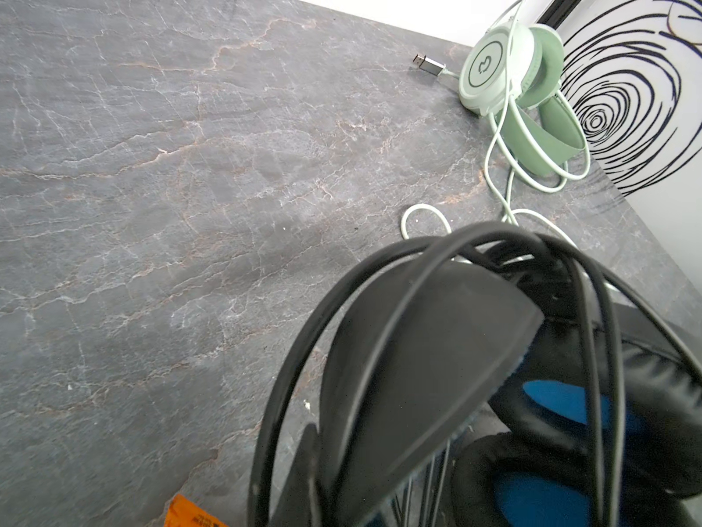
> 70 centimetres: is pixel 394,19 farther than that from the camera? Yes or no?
No.
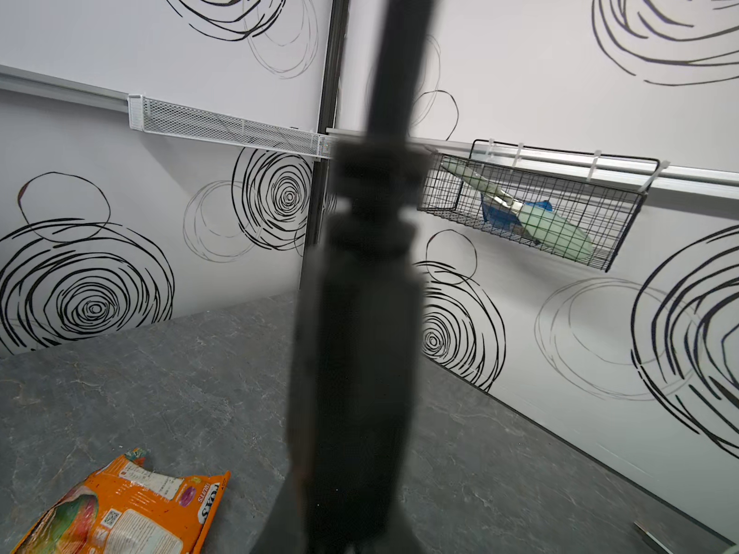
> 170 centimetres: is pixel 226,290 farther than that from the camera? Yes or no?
No.
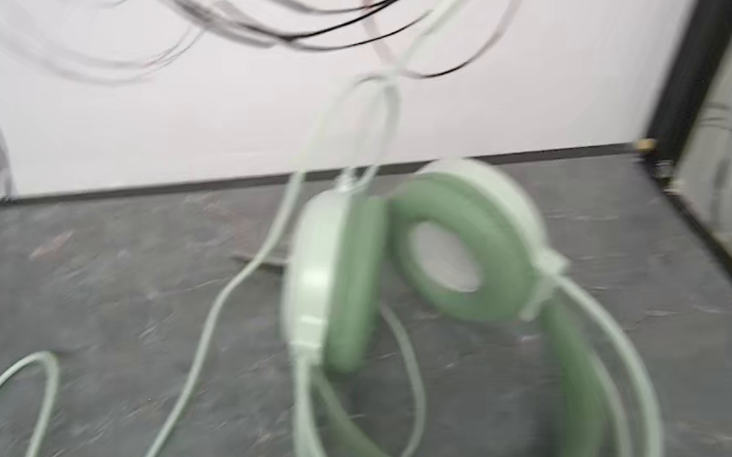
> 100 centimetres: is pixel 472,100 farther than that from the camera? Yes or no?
No.
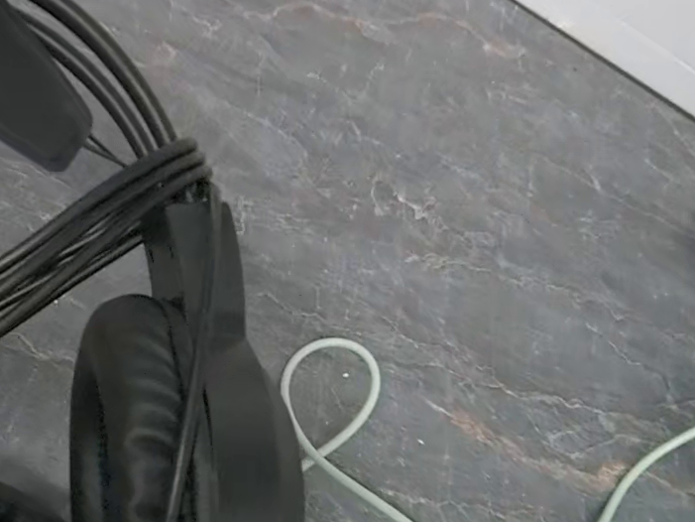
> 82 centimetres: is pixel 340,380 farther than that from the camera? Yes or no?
No.
